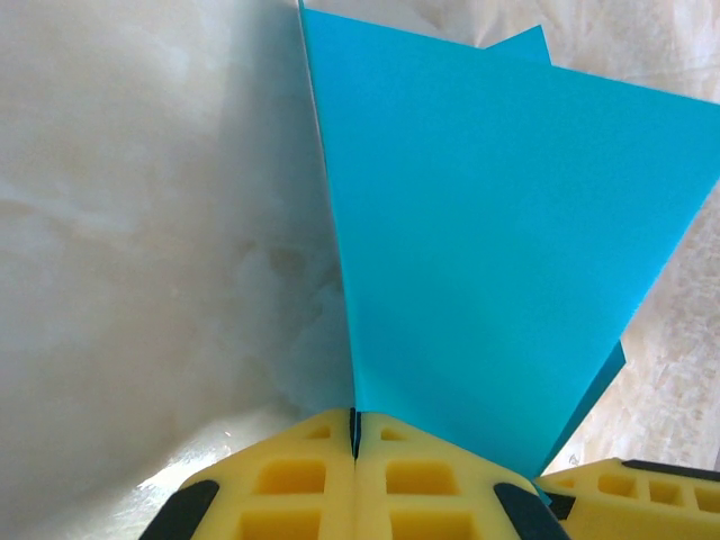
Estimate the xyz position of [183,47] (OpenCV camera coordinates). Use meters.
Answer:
(-0.031, -0.041, 0.080)

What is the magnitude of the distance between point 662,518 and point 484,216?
9.5 centimetres

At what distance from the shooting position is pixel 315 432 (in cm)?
8.1

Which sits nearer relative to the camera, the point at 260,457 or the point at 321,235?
the point at 260,457

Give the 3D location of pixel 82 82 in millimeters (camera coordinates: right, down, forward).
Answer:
(-44, -31, 71)

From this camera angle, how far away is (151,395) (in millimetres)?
87

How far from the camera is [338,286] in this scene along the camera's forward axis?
0.11 m

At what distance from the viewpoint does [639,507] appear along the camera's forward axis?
121mm

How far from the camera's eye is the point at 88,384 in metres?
0.08

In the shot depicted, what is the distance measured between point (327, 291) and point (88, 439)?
58 millimetres

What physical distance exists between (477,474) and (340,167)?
0.222ft

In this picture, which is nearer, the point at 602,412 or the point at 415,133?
the point at 415,133

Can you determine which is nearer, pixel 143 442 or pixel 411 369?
pixel 143 442

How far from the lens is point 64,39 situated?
0.07 meters

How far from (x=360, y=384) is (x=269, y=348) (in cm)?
2.9

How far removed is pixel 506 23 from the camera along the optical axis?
0.14 meters

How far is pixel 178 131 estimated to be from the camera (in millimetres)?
81
